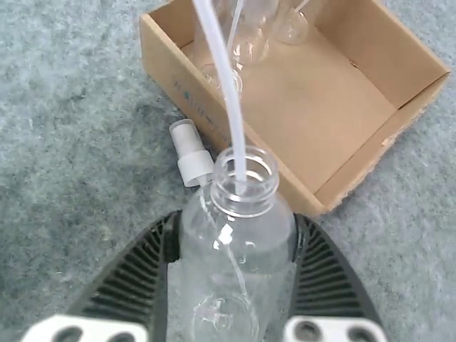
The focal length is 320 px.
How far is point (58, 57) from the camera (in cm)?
23.4
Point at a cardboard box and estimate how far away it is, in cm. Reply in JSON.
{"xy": [328, 102], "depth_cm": 26.9}
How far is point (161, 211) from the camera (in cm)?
21.3
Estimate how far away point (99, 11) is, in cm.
25.4
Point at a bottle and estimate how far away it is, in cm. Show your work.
Location: (238, 235)
Opposite edges: (179, 244), (296, 244)
Size in pixels = 296 - 179 = 117 px
Actual size ≈ 4.5 cm
Distance from the camera = focal length · actual size / size in pixels = 320 · 4.5 / 117 = 12.3 cm
